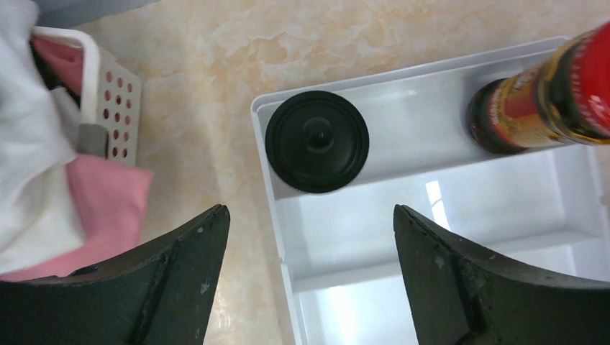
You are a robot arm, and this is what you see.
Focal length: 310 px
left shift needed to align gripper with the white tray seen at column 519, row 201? Nope
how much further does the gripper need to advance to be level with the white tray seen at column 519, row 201 8cm
